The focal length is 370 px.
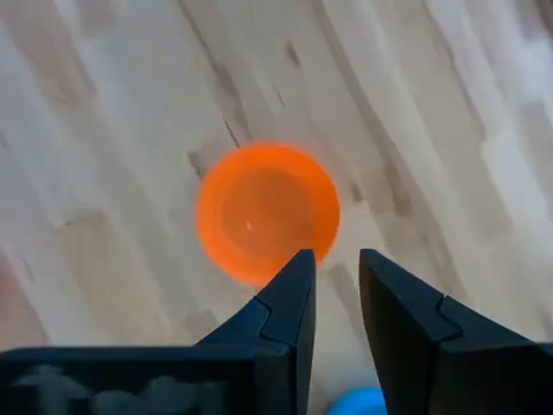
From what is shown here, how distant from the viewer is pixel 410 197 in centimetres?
36.0

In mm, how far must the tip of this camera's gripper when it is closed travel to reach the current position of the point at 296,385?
48

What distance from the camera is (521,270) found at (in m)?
0.368

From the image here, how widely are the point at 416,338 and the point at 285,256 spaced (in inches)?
11.28

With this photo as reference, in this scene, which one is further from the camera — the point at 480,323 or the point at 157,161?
the point at 157,161

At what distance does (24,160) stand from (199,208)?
164mm

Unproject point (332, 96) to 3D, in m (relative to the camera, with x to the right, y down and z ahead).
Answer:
(0.054, -0.106, 0.354)

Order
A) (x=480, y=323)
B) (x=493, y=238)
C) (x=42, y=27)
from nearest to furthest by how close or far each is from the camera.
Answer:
(x=480, y=323) → (x=42, y=27) → (x=493, y=238)

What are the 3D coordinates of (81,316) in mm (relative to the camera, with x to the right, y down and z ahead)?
(-172, 97, 348)

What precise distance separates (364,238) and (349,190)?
0.048 m

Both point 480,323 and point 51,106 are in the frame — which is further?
point 51,106

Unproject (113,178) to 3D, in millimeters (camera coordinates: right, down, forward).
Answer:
(-143, -26, 346)

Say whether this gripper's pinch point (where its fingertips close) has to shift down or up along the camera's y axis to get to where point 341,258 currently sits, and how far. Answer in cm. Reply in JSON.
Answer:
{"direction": "down", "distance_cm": 3.1}

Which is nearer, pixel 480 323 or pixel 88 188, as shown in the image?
pixel 480 323

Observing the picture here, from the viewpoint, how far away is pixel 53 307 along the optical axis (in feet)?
1.138

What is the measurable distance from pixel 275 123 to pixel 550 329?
0.358 meters

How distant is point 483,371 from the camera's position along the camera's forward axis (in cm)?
4.5

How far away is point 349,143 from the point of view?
356 mm

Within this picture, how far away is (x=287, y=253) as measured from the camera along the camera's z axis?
1.149 feet

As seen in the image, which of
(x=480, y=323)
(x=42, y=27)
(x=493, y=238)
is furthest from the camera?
(x=493, y=238)

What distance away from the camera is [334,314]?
1.181 feet

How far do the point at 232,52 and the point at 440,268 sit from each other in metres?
0.289

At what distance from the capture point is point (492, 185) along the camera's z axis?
1.195 ft

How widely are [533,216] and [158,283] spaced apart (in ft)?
1.248

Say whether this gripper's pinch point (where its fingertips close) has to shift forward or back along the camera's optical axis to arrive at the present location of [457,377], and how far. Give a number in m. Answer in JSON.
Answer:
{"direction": "back", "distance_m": 0.057}

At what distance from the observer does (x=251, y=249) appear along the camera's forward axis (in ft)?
1.147

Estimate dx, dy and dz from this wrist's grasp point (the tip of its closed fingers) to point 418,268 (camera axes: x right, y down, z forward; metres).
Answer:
(0.122, 0.042, 0.255)
